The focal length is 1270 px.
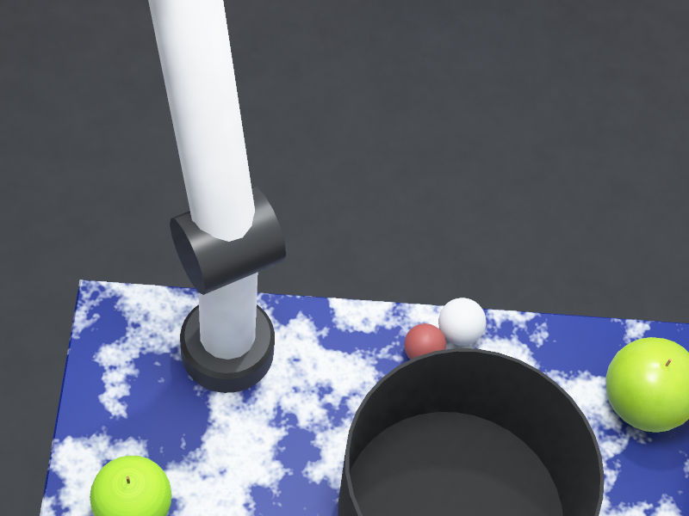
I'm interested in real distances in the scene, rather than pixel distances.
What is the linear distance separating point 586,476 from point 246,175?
0.364 metres

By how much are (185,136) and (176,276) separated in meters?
1.132

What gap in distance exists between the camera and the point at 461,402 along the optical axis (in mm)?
1100

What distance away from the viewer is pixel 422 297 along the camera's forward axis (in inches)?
79.01

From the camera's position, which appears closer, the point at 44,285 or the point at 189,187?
the point at 189,187

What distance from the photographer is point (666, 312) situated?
6.652 ft

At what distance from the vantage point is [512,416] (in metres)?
1.089

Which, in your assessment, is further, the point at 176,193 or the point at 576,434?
the point at 176,193

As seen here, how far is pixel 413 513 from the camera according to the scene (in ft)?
3.492

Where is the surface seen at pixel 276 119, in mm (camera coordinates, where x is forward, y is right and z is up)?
(2166, -115, 237)

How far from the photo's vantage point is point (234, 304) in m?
1.010

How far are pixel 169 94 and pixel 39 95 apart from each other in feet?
4.469

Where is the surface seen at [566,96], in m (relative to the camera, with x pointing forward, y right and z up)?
(2.242, 0.391, 0.285)

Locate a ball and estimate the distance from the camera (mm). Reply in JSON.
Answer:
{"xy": [424, 340], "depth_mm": 1114}

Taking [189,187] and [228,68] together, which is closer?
[228,68]

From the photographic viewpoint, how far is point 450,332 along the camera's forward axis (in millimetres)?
1128

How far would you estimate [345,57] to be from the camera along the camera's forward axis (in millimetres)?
2249

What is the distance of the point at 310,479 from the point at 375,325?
0.161 m
